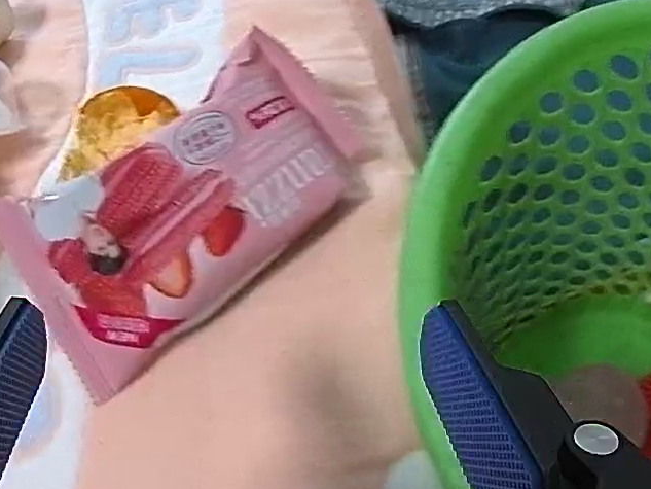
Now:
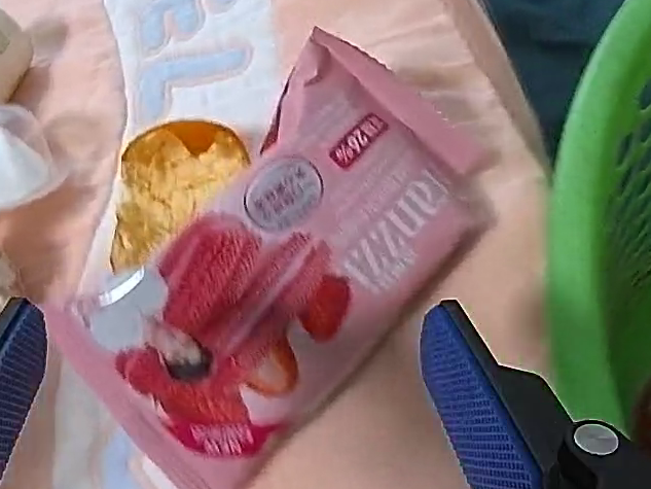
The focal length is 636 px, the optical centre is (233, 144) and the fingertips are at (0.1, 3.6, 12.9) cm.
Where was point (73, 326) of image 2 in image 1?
[19, 216]
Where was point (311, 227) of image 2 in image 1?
[222, 165]
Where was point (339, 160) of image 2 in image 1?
[253, 120]
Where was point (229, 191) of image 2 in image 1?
[165, 128]
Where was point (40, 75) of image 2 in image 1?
[16, 47]
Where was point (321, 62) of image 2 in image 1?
[253, 52]
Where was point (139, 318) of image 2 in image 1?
[76, 215]
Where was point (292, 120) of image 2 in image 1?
[222, 88]
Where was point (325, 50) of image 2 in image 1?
[258, 46]
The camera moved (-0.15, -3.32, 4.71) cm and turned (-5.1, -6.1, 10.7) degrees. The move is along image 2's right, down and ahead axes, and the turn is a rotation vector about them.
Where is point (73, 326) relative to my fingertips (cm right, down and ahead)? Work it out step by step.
In image 1: (19, 216)
Lens distortion: small
Corrected for the turn = (19, 216) rotated by (5.1, 6.1, -10.7) degrees = (104, 189)
Disparity in y = 189 - 326 = -137 px
Pixels from centre = 189 - 144 = 45 px
Depth = (focal length * move down - pixels from centre * move ahead) / disparity = (636 * (-3.32) - 45 * 4.71) / (-137) = (-2111.52 - 211.95) / (-137) = -2323.47 / (-137) = 17.0 cm
Right of the camera ≈ -4.5 cm
Down from the camera ≈ 5.1 cm
From the fingertips = (right, down, depth) - fingertips = (-4.5, 5.1, 17.0) - (0.1, 3.6, 12.9) = (-4.6, 1.5, 4.1) cm
Would closing now pinch that exact spot? no
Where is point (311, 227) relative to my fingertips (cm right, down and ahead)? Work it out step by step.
In image 1: (222, 165)
Lens distortion: small
Corrected for the turn = (222, 165) rotated by (5.1, 6.1, -10.7) degrees = (288, 104)
Disparity in y = 104 - 227 = -123 px
Pixels from centre = 104 - 144 = -40 px
Depth = (focal length * move down - pixels from centre * move ahead) / disparity = (636 * (-3.32) - (-40) * 4.71) / (-123) = (-2111.52 - (-188.4)) / (-123) = -1923.12 / (-123) = 15.6 cm
Right of the camera = (x - centre x) * depth / focal length = (311 - 233) * 15.6 / 636 = 1.9 cm
Down from the camera = (y - centre y) * depth / focal length = (227 - 144) * 15.6 / 636 = 2.0 cm
From the fingertips = (right, down, depth) - fingertips = (1.9, 2.0, 15.6) - (0.1, 3.6, 12.9) = (1.8, -1.6, 2.7) cm
Would closing now pinch that exact spot? no
